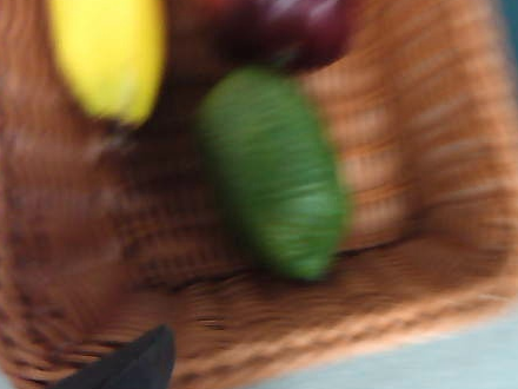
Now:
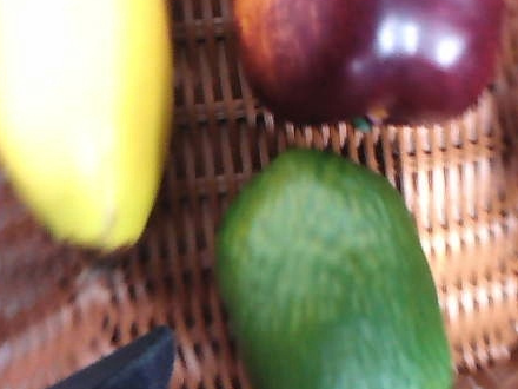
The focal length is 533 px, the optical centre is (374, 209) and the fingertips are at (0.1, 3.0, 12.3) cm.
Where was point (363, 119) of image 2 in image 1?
[276, 56]
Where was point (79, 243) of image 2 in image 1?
[108, 115]
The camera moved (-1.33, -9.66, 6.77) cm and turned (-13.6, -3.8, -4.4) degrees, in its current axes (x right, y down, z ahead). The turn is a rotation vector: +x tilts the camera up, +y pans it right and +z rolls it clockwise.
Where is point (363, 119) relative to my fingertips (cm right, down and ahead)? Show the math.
Match in image 1: (276, 56)
Lens distortion: small
Without the rotation = (276, 56) rotated by (13.6, 3.8, 4.4) degrees = (322, -98)
Parallax in y = -98 - 119 = -217 px
Pixels from centre = -98 - 209 = -307 px
Depth = (focal length · move down - pixels from centre · move ahead) / parallax = (533 · (-9.66) - (-307) · 6.77) / (-217) = (-5148.78 - (-2078.39)) / (-217) = -3070.39 / (-217) = 14.1 cm
Right of the camera = (x - centre x) · depth / focal length = (363 - 374) · 14.1 / 533 = -0.3 cm
Down from the camera = (y - centre y) · depth / focal length = (119 - 209) · 14.1 / 533 = -2.4 cm
From the fingertips = (right, down, depth) - fingertips = (-0.3, -2.4, 14.1) - (0.1, 3.0, 12.3) = (-0.4, -5.4, 1.8) cm
If I closed now, would that point be between the fingertips? no
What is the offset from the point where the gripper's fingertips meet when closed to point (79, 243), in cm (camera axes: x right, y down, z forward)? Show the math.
Match in image 1: (108, 115)
Lens distortion: small
Without the rotation = (108, 115) rotated by (13.6, 3.8, 4.4) degrees = (146, -39)
Parallax in y = -39 - 243 = -282 px
Pixels from centre = -39 - 209 = -248 px
Depth = (focal length · move down - pixels from centre · move ahead) / parallax = (533 · (-9.66) - (-248) · 6.77) / (-282) = (-5148.78 - (-1678.96)) / (-282) = -3469.82 / (-282) = 12.3 cm
Right of the camera = (x - centre x) · depth / focal length = (79 - 374) · 12.3 / 533 = -6.8 cm
Down from the camera = (y - centre y) · depth / focal length = (243 - 209) · 12.3 / 533 = 0.8 cm
From the fingertips = (right, down, depth) - fingertips = (-6.8, 0.8, 12.3) - (0.1, 3.0, 12.3) = (-6.9, -2.2, 0.0) cm
If I closed now, would that point be between the fingertips? no
